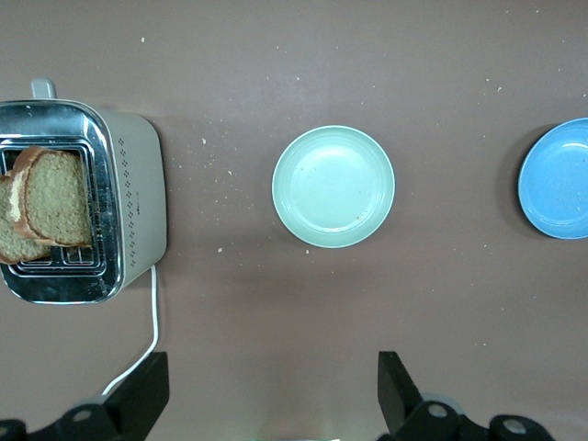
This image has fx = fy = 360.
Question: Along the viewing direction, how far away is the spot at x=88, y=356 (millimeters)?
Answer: 658

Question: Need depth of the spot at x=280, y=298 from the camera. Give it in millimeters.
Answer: 639

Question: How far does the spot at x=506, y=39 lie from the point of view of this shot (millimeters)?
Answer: 554

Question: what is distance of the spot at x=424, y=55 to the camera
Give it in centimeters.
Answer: 55.8

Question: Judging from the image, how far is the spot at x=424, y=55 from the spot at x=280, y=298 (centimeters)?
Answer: 46.7

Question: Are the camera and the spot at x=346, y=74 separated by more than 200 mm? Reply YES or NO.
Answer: YES.

